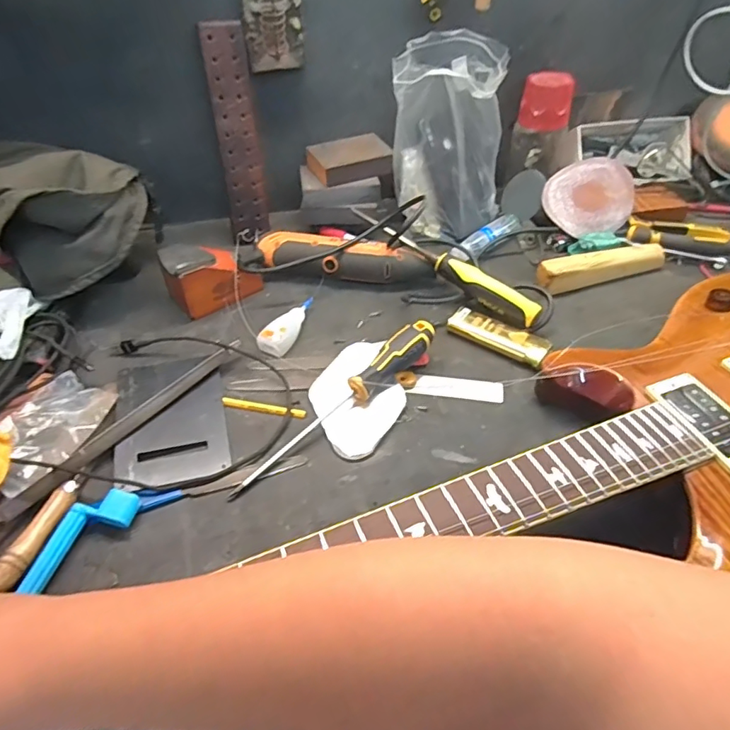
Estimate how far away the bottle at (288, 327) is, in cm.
58.2
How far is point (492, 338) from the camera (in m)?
0.558
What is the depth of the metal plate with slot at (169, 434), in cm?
49.6
